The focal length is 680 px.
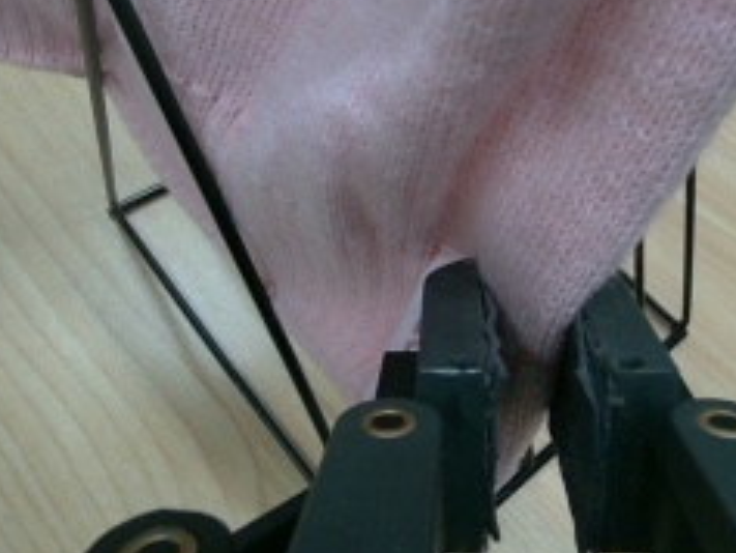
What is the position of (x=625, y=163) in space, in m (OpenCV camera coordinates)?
(0.032, -0.014, 0.079)

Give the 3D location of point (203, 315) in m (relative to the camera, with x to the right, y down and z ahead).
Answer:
(-0.063, 0.015, 0.273)

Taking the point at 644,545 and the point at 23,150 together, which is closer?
the point at 644,545

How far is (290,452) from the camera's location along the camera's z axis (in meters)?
0.24

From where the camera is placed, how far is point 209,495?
0.24m

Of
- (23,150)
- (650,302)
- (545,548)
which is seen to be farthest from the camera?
(23,150)

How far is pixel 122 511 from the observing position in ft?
0.77

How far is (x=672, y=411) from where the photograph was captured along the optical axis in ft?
0.23

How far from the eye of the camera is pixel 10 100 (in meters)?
0.33

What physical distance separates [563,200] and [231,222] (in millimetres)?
90

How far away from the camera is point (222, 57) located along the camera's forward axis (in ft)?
0.43

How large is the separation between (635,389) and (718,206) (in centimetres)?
28.0

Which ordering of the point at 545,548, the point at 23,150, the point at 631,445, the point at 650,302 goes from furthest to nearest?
the point at 23,150, the point at 650,302, the point at 545,548, the point at 631,445

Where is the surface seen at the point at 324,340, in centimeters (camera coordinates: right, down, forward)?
(-1.0, 1.5, 16.3)

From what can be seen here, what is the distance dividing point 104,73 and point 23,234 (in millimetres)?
158

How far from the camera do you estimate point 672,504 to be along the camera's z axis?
0.223 ft

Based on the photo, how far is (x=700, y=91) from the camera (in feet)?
0.24

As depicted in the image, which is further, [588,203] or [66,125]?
[66,125]

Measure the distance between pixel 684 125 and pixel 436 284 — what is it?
0.04m

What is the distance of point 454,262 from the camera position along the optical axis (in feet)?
0.37

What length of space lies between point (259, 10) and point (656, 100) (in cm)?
7.7

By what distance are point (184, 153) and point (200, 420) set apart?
5.28 inches

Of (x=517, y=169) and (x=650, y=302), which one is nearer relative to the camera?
(x=517, y=169)
